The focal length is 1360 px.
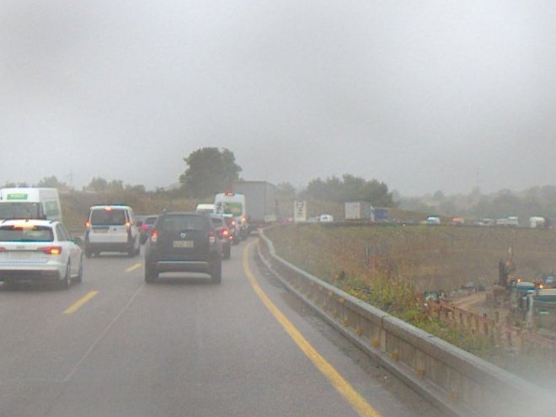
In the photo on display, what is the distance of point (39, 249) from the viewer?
27213mm

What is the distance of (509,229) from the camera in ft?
24.9

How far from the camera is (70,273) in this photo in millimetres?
27388

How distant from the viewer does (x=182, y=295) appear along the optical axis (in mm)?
26609

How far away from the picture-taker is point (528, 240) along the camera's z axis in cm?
758
